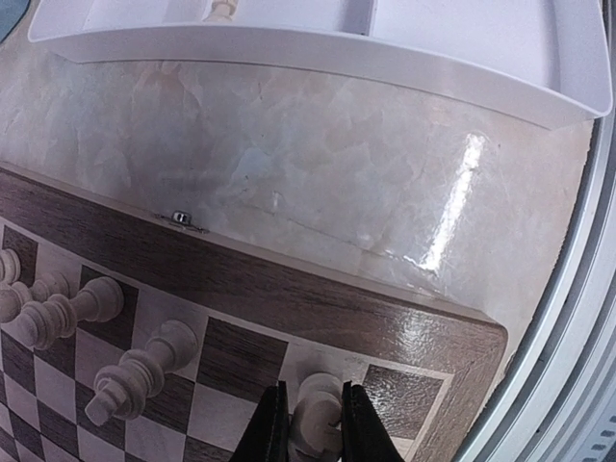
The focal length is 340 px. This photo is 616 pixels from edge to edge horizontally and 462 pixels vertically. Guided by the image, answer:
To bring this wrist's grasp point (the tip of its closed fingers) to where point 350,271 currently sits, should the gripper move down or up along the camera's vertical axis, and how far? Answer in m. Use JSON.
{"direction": "up", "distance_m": 0.034}

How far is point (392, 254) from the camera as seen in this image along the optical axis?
5.45 inches

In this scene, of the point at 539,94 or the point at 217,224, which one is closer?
the point at 539,94

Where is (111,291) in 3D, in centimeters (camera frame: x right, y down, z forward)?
(-7.6, 2.3, 11.5)

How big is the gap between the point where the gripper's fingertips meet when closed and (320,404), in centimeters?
1.6

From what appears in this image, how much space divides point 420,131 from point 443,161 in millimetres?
16

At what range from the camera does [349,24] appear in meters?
0.131

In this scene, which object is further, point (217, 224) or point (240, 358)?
point (217, 224)

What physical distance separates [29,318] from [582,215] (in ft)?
0.749

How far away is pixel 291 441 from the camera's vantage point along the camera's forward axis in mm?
67

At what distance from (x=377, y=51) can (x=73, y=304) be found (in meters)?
0.136

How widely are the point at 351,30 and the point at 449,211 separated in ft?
0.295

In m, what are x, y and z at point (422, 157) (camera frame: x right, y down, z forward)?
(0.047, -0.031, 0.135)

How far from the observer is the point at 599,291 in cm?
13.2

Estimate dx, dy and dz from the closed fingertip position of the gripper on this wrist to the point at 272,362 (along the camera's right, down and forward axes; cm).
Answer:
(-1.5, -0.3, 2.4)

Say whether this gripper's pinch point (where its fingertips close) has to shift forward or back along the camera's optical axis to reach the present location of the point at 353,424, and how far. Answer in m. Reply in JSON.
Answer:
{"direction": "back", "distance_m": 0.025}

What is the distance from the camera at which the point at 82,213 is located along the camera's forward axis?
0.120 meters

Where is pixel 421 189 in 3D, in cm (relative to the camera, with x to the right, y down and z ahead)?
(4.7, -1.8, 13.6)

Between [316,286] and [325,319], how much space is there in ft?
0.040

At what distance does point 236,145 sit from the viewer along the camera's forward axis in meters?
0.140

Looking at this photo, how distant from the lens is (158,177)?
0.143 meters

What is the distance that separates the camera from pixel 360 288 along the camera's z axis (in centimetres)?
11.8

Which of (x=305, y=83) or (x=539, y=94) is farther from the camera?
(x=305, y=83)

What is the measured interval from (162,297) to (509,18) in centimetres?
20.4

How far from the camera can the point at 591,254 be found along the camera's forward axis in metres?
0.132
